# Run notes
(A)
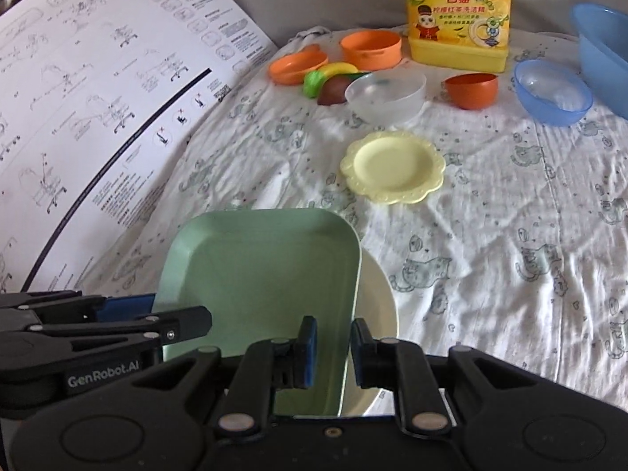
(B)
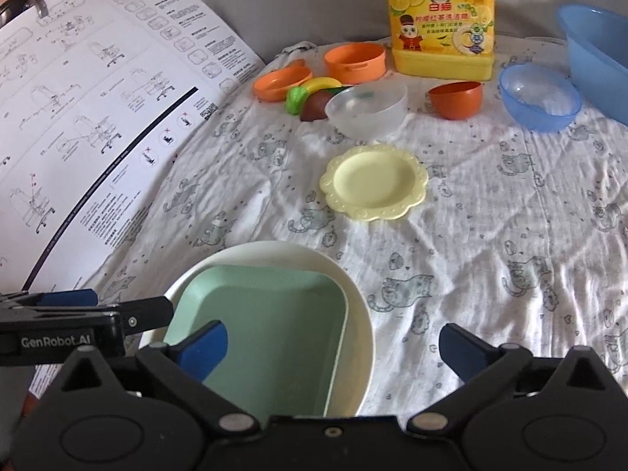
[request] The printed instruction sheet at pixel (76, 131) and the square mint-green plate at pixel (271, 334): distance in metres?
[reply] 0.436 m
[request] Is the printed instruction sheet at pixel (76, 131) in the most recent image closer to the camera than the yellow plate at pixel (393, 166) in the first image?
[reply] no
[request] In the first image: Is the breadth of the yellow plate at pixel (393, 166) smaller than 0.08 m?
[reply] no
